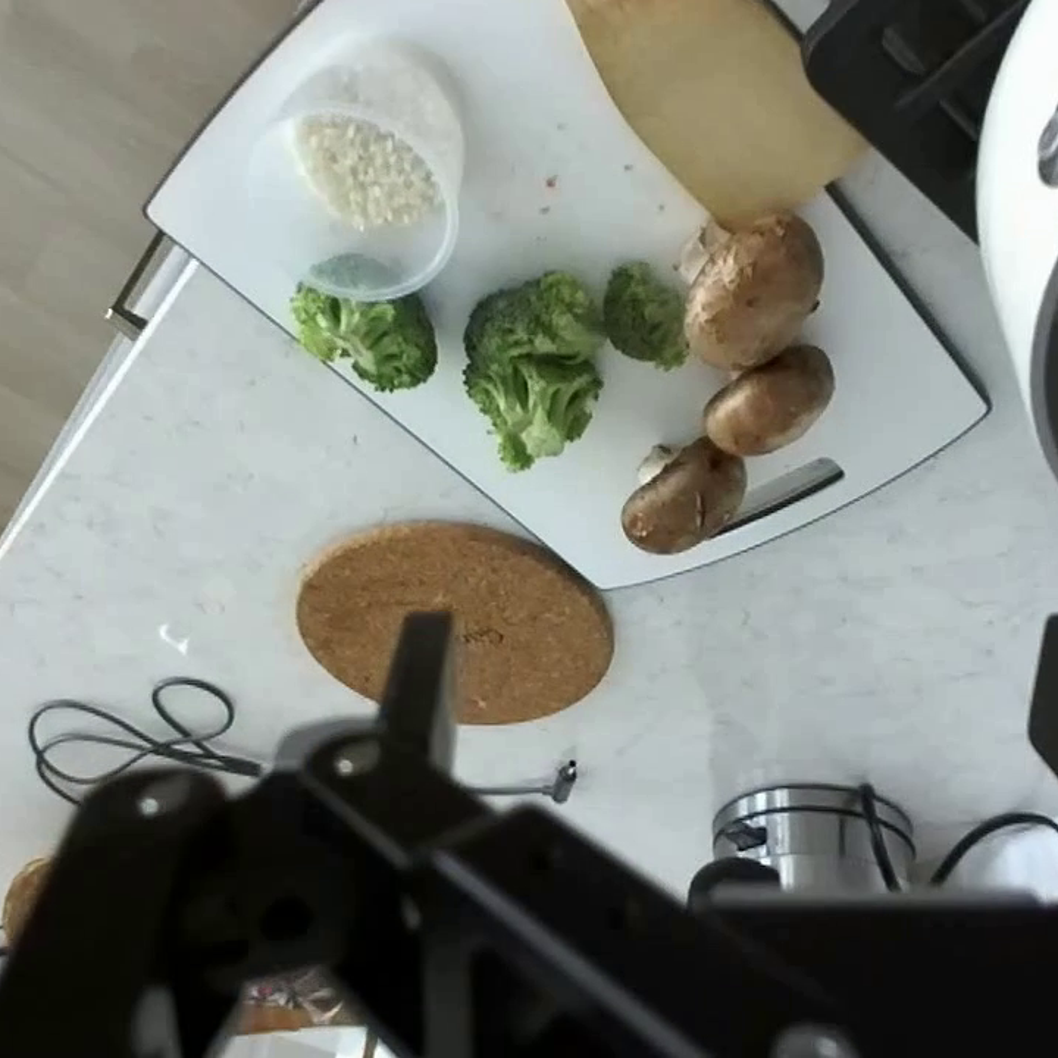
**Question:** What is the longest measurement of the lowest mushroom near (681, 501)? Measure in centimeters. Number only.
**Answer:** 5.8

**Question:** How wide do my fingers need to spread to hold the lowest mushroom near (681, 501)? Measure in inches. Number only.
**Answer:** 1.6

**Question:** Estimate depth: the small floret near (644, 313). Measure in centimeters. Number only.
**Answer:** 40.7

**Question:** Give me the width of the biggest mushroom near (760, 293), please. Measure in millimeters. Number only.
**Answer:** 48

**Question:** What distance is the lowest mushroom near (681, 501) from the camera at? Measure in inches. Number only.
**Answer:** 17.8

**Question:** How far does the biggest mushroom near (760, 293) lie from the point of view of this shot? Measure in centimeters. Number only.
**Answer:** 36.8

